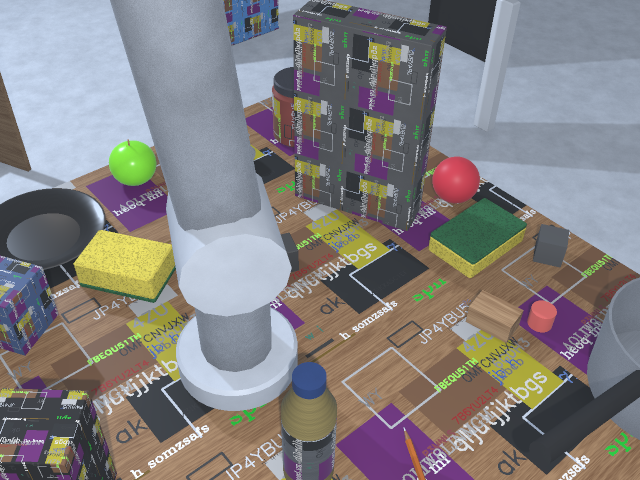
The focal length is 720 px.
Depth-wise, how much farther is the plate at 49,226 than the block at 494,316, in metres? Roughly 0.14 m.
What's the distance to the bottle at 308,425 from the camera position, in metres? Roughly 0.63 m.
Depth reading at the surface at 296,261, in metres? Roughly 0.91 m.
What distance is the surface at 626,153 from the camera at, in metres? Roughly 2.21 m.
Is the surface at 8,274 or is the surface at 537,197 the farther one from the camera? The surface at 537,197.
